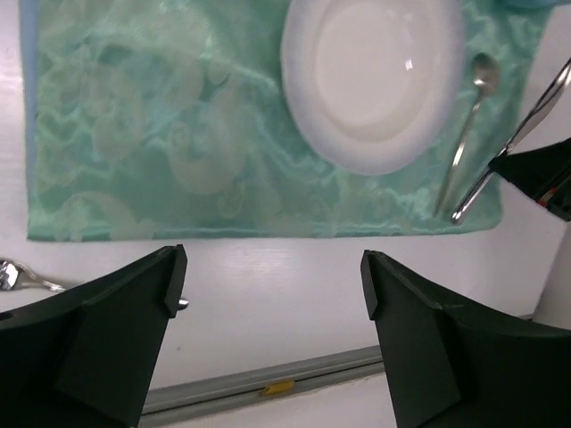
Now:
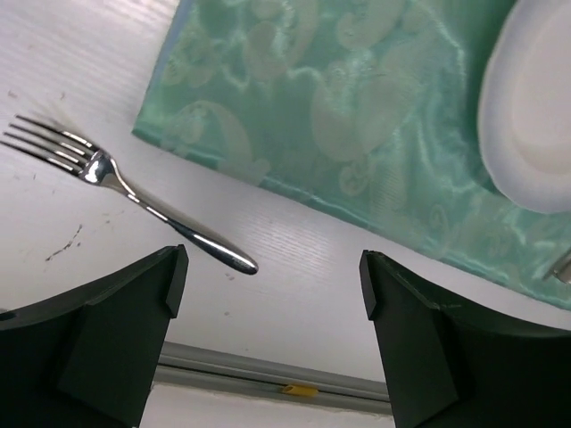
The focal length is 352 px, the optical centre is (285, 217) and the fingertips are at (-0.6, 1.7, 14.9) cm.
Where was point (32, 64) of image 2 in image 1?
out of view
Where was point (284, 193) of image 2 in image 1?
[175, 236]
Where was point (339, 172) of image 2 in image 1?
[215, 203]
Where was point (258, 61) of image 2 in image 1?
[110, 149]
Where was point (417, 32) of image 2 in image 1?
[225, 80]
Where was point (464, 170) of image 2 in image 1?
[320, 162]
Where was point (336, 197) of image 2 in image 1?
[221, 222]
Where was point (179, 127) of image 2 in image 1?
[66, 220]
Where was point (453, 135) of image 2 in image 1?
[295, 139]
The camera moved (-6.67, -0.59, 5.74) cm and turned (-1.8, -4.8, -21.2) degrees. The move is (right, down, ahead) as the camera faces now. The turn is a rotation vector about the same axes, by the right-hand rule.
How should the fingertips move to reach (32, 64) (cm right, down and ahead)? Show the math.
In image 1: out of view, so can't triangulate
Depth by eye ~ 19.7 cm
Right of the camera ~ -14.4 cm
Down from the camera ~ -8.7 cm
Offset = (right, down, depth) - fingertips = (-14.4, -8.7, 19.7) - (-0.6, 1.7, 14.9) = (-13.8, -10.4, 4.8) cm
Would the fingertips close on that exact spot? no
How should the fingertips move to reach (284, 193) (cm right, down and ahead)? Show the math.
In image 1: (175, 236)
Lens distortion: small
Corrected for the turn = (175, 236) rotated by (1.8, 4.8, 21.2) degrees = (208, 190)
Parallax in x = 208 - 284 = -76 px
Pixels from centre = 208 - 285 = -77 px
Depth = (focal length * move right - pixels from centre * move ahead) / parallax = (352 * (-6.67) - (-77) * 5.74) / (-76) = (-2347.84 - (-441.98)) / (-76) = -1905.86 / (-76) = 25.1 cm
Right of the camera = (x - centre x) * depth / focal length = (284 - 285) * 25.1 / 352 = -0.1 cm
Down from the camera = (y - centre y) * depth / focal length = (193 - 217) * 25.1 / 352 = -1.7 cm
Offset = (right, down, depth) - fingertips = (-0.1, -1.7, 25.1) - (-0.6, 1.7, 14.9) = (0.5, -3.4, 10.2) cm
Would the fingertips close on that exact spot? no
